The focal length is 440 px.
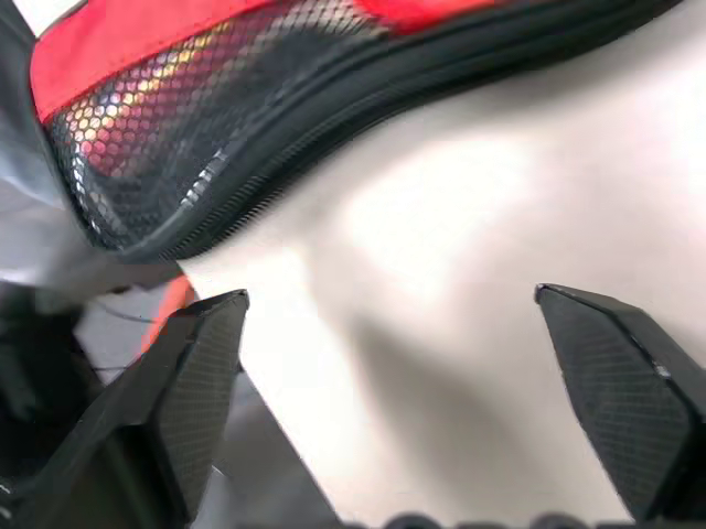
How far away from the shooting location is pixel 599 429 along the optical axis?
0.079 meters

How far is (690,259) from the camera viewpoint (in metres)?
0.108

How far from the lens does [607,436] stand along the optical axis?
77 mm

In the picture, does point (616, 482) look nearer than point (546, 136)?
Yes

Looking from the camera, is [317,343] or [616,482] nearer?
[616,482]

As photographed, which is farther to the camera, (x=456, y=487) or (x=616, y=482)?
(x=456, y=487)

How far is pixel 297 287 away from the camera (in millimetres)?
143

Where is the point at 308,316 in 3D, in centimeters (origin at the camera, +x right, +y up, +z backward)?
(-1.2, -1.7, -14.0)

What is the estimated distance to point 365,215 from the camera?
137mm

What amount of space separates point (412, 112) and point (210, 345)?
94mm

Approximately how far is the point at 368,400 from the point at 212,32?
0.122m

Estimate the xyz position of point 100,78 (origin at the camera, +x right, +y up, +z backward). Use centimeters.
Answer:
(-8.3, 6.3, -14.6)

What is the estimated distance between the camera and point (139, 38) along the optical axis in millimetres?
142

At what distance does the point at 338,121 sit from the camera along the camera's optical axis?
128 millimetres

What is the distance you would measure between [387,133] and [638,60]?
74mm

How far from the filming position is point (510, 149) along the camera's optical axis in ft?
0.407

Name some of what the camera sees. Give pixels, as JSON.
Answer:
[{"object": "mesh pocket", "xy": [221, 99]}]

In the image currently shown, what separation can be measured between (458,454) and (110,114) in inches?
6.00
